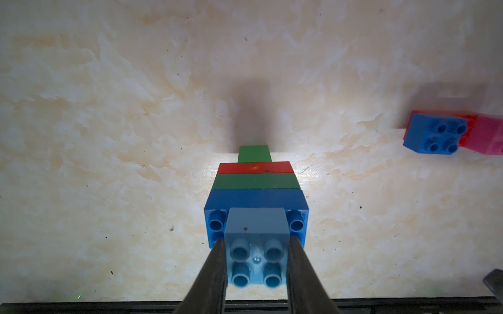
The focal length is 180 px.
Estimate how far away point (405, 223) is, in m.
0.244
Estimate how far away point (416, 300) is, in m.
0.306
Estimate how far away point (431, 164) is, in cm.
21.2
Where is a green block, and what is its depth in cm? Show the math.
Location: (257, 187)
Opposite edges: (214, 181), (297, 181)
Apparent size = 297 - 214 = 83 px
Actual size ≈ 6.3 cm
Distance = focal length * actual size / apparent size = 180 * 6.3 / 83 = 13.7 cm
